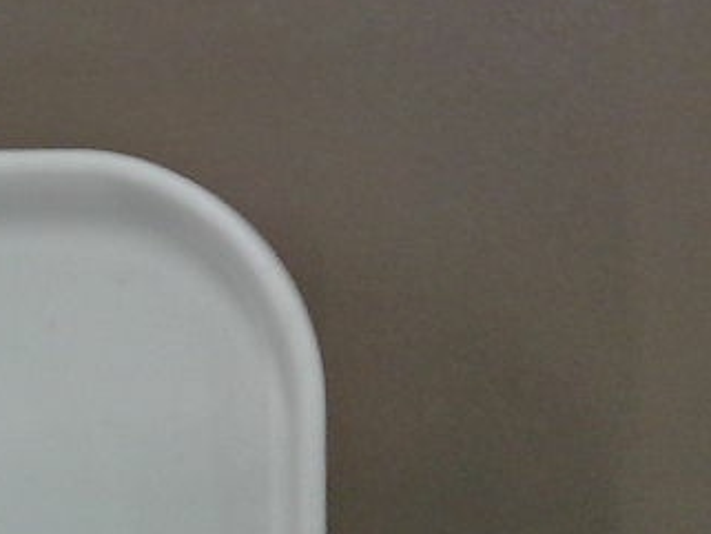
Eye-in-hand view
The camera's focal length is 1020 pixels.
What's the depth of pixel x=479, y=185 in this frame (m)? About 0.166 m
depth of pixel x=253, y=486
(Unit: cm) About 16.7 cm
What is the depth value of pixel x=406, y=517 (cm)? About 17.8 cm
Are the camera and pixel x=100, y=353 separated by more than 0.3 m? No
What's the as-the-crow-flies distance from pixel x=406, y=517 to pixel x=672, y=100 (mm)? About 80 mm
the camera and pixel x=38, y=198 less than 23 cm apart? Yes
